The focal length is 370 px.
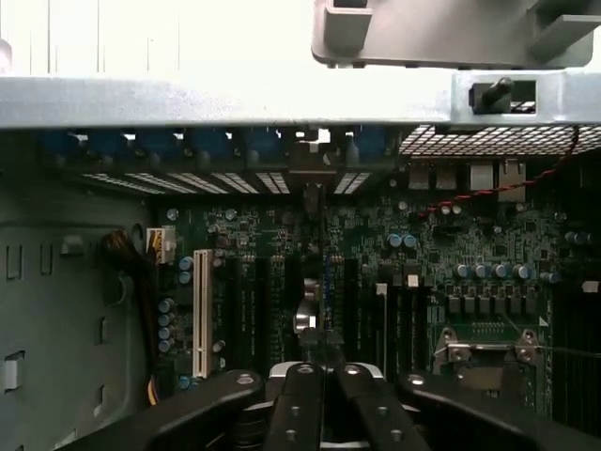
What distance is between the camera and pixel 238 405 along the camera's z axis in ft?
0.304

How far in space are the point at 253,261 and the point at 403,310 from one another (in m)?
0.109

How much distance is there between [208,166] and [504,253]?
0.690 feet

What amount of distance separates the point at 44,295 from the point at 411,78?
171 mm

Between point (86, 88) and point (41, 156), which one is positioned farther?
point (41, 156)

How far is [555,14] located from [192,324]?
1.112 feet

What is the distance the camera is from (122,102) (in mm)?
111

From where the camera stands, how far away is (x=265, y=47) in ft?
0.922

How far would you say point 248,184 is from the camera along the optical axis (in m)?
0.206

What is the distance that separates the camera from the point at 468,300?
9.77 inches

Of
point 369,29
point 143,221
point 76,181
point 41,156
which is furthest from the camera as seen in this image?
point 369,29

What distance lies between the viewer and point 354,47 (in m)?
0.275

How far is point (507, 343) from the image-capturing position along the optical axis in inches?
9.96

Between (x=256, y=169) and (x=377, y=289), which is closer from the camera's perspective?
(x=256, y=169)

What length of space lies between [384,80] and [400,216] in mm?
159

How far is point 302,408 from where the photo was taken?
3.45 inches

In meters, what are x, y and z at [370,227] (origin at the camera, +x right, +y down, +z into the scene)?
(0.049, -0.002, 0.258)

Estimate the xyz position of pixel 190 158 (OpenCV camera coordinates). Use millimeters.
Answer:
(-45, -30, 153)

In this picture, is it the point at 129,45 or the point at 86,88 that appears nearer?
the point at 86,88

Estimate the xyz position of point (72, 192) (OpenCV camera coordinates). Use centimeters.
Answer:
(-11.0, -1.8, 17.9)

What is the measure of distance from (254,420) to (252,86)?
9.3 cm

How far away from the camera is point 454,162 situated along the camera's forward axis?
0.234 metres

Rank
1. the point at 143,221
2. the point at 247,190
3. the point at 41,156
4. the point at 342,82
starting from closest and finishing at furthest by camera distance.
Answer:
1. the point at 342,82
2. the point at 41,156
3. the point at 247,190
4. the point at 143,221
